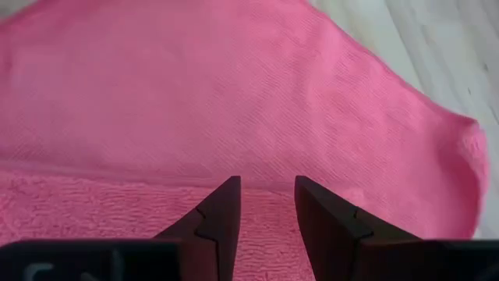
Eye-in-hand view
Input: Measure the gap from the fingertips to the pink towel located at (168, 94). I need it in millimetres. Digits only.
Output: 84
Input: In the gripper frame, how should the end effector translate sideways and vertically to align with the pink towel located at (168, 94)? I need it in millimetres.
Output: 58 to the left; 29 up
